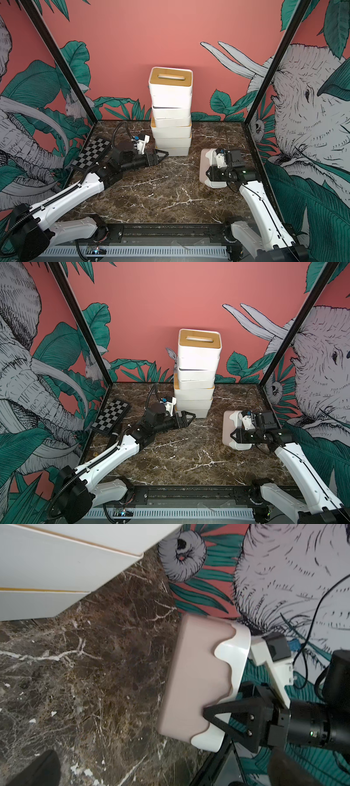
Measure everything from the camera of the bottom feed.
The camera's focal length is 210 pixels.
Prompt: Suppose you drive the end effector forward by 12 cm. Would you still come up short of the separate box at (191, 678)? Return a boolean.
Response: true

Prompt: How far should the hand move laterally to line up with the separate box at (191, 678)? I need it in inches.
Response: right by 1.6

